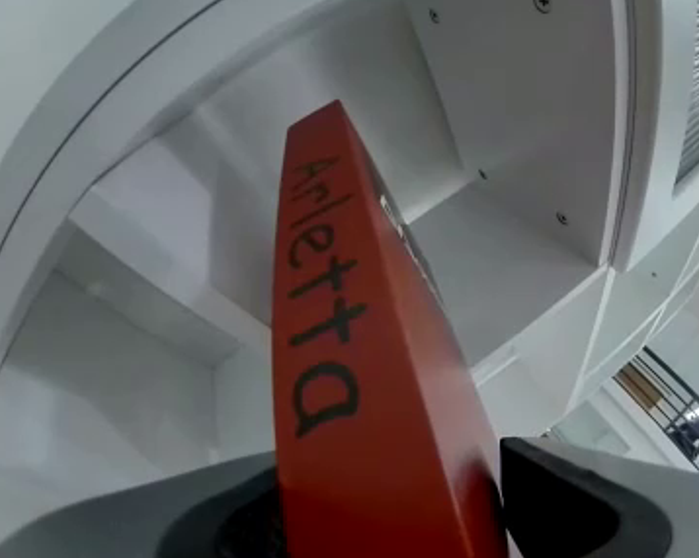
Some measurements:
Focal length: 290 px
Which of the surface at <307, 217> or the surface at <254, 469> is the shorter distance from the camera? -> the surface at <254, 469>
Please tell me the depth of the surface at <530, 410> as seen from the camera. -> ~0.732m
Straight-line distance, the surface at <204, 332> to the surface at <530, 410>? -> ~0.877m
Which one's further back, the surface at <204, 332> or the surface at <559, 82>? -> the surface at <204, 332>
